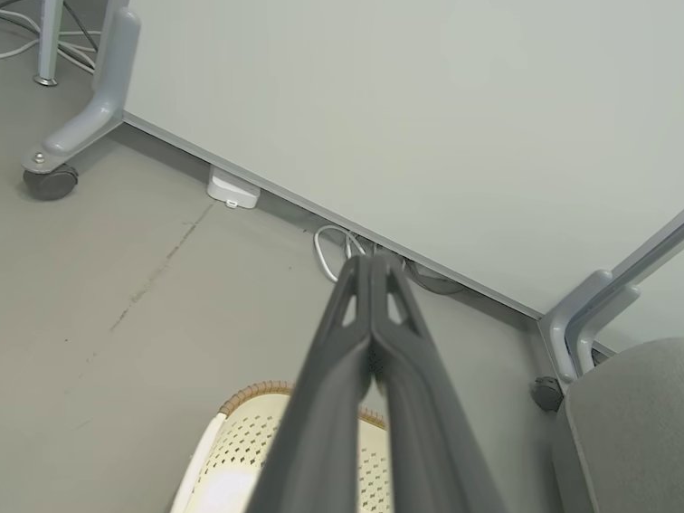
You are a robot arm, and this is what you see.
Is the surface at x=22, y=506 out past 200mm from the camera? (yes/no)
Yes.
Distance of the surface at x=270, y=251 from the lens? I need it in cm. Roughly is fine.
About 81cm.
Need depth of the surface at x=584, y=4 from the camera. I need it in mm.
About 562mm.
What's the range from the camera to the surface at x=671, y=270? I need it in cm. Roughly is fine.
About 82cm.
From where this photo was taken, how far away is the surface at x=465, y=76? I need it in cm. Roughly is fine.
About 65cm.
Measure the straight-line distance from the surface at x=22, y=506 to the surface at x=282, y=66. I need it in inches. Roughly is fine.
About 25in.
